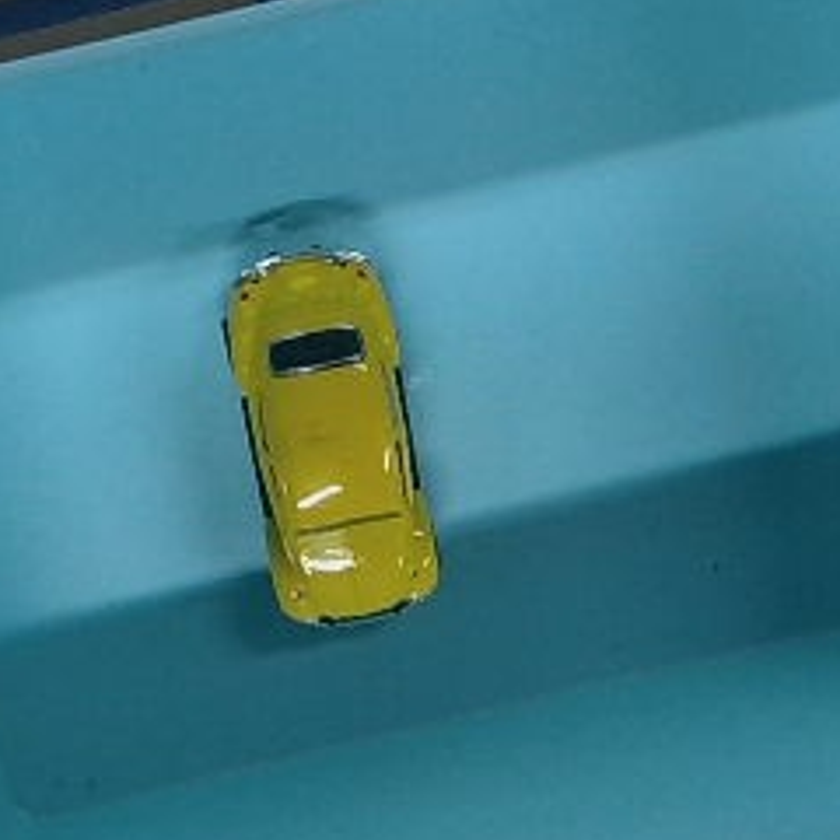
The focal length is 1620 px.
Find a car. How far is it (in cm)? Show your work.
Position in the image: (309, 330)
Edges: (295, 252), (365, 616)
Apparent size = √((365 - 295)² + (616 - 252)²) = 371 px
Real size ≈ 10.7 cm
Distance = focal length · real size / apparent size = 1620 · 10.7 / 371 = 46.7 cm
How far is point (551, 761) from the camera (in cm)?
46.8
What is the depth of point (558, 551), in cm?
48.5
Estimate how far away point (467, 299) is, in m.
0.466
